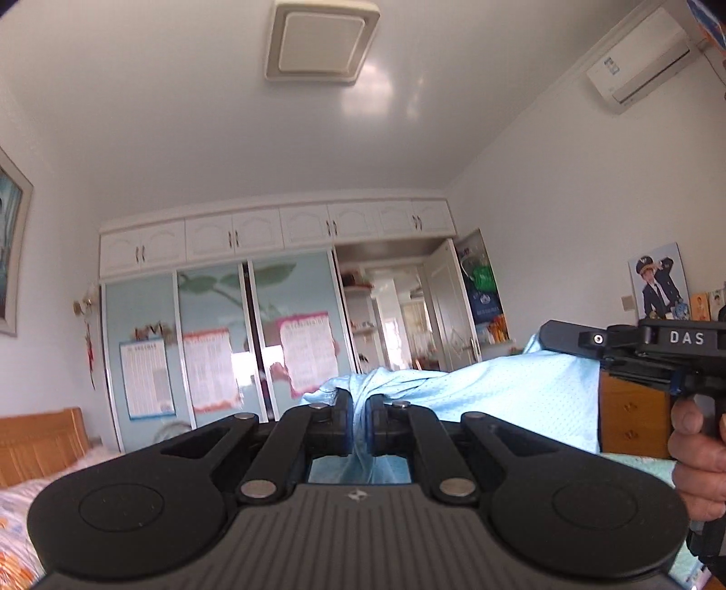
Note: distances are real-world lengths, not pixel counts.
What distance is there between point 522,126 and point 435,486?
2.777 meters

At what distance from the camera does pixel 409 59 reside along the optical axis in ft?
4.903

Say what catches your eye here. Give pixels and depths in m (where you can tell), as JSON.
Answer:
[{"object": "wardrobe", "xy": [207, 306], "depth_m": 2.506}, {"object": "light blue garment", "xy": [521, 400]}]

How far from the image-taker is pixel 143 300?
7.674ft

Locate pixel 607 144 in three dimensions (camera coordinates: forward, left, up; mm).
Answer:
(1461, -1533, 1007)

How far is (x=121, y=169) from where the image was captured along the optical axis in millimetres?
1801

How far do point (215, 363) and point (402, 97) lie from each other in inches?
91.37

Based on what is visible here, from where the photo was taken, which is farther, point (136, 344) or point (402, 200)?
point (402, 200)

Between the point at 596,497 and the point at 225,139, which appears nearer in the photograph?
the point at 596,497

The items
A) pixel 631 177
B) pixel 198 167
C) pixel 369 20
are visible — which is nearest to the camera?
pixel 369 20

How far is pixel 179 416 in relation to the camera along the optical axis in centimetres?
225.5

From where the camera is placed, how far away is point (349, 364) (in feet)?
8.868

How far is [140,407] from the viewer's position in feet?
7.110

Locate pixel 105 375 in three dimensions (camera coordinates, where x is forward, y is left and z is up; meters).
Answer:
(2.105, 1.999, -0.527)

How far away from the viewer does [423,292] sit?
12.574ft

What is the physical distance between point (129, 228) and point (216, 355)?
4.482ft

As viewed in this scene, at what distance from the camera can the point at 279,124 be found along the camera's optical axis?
1890 mm

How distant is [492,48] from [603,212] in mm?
1199
